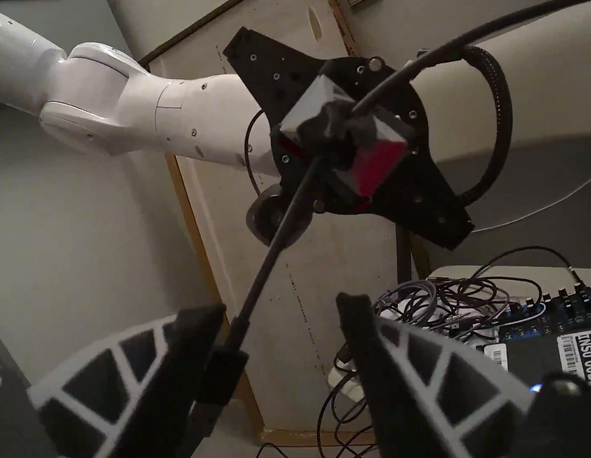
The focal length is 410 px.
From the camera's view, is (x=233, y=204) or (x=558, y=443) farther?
(x=233, y=204)

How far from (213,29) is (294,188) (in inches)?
39.57

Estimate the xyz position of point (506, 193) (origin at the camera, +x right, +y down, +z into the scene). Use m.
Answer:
(0.549, -0.089, 1.030)

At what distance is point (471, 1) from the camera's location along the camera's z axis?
87.1cm

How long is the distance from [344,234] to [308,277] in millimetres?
163

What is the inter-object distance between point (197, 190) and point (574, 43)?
0.980 m

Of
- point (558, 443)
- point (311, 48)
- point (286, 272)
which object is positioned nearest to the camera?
point (558, 443)

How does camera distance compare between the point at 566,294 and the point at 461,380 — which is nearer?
the point at 461,380

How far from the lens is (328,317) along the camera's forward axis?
1099 mm

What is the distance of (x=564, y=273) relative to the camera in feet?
2.215

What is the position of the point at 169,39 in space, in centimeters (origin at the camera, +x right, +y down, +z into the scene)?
(-36.0, -54.4, 109.0)

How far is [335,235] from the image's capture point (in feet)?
3.403

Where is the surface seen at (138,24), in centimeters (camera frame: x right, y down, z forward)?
(-50.3, -65.5, 120.0)

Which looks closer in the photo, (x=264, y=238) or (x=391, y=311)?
(x=264, y=238)

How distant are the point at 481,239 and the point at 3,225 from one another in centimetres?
126.6

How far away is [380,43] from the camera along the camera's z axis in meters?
0.986

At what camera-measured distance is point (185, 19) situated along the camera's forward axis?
3.731ft

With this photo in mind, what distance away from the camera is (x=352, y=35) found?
97.4cm

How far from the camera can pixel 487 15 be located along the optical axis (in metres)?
0.870

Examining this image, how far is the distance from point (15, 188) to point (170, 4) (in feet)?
2.296

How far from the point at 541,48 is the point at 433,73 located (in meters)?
0.217

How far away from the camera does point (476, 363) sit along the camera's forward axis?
0.083 m

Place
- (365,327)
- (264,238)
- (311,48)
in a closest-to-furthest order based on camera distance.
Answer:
1. (365,327)
2. (264,238)
3. (311,48)
